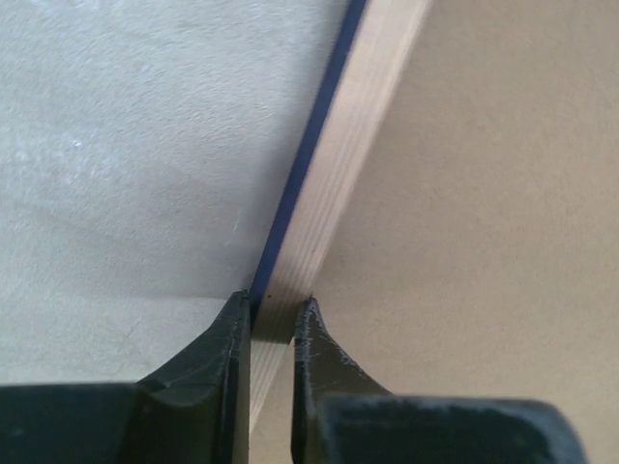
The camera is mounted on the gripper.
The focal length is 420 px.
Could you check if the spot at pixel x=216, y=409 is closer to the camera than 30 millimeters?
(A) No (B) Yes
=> A
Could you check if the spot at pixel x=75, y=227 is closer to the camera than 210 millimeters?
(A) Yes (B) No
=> A
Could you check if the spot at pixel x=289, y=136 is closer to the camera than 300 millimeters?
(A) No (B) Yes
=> B
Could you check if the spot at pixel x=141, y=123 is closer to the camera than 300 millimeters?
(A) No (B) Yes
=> B
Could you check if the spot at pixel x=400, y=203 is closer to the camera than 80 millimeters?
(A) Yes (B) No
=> B
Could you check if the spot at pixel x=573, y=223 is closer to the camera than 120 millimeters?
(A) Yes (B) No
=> B
